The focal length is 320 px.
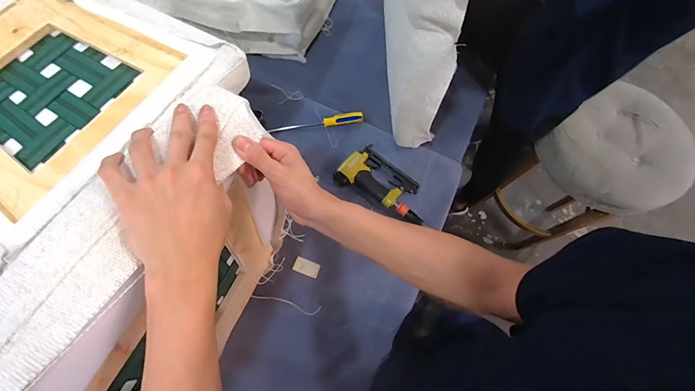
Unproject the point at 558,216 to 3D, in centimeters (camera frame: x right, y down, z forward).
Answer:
(111.8, 11.0, 168.0)

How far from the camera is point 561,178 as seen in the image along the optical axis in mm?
1008

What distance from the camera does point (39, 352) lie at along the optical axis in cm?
24.2

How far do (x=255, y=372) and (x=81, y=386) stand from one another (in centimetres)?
43.9

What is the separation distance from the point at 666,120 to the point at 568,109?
1.875 feet

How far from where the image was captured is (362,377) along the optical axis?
2.254 ft

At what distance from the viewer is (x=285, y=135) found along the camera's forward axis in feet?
2.902

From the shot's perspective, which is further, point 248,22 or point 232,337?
point 248,22

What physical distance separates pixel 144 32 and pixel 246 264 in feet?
1.548

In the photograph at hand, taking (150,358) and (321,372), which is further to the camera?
(321,372)

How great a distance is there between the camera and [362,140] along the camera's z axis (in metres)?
0.899

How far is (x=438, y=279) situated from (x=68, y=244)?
15.39 inches

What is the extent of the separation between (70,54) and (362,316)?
0.793 meters

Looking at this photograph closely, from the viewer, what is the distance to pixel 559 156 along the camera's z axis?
99.7cm

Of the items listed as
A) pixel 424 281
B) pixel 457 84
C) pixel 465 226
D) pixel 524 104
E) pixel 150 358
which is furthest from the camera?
pixel 465 226

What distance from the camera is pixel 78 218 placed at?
0.289m

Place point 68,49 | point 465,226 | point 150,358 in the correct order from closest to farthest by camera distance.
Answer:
1. point 150,358
2. point 68,49
3. point 465,226

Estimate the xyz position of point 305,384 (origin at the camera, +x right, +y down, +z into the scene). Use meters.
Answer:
(-0.090, 0.404, 0.678)

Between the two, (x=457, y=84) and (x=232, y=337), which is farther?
(x=457, y=84)

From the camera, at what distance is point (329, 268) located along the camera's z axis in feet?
2.521

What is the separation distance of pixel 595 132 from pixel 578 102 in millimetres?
395

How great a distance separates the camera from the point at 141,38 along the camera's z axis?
0.584m

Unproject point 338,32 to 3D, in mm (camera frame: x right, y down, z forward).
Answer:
(-29, -531, 1035)
